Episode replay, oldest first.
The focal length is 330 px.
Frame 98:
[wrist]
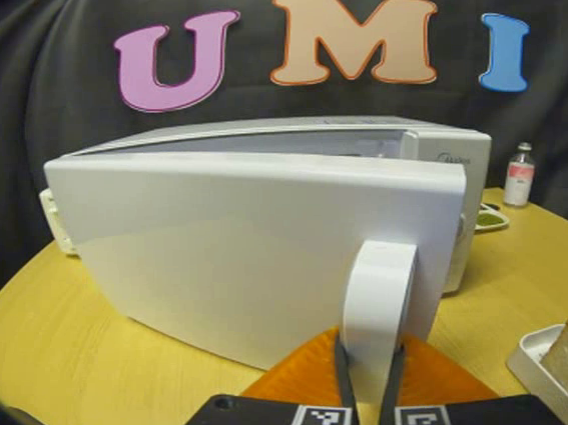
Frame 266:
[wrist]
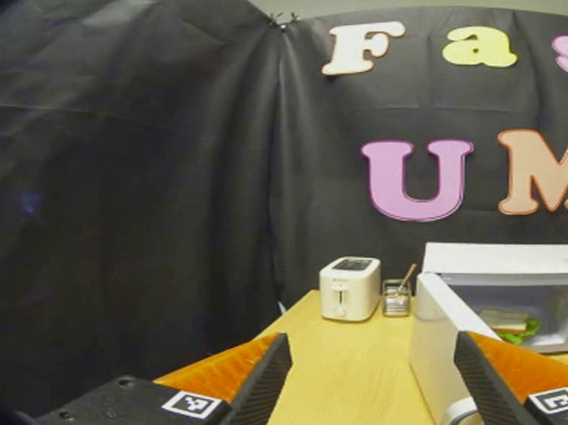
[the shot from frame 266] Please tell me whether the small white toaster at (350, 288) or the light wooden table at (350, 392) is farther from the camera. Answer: The small white toaster is further away.
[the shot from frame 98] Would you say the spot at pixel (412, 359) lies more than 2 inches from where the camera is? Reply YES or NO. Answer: YES
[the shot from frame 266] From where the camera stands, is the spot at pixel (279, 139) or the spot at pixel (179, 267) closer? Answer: It looks like the spot at pixel (179, 267) is nearer.
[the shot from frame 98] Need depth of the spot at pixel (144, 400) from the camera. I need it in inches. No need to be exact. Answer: Maybe 9 inches.
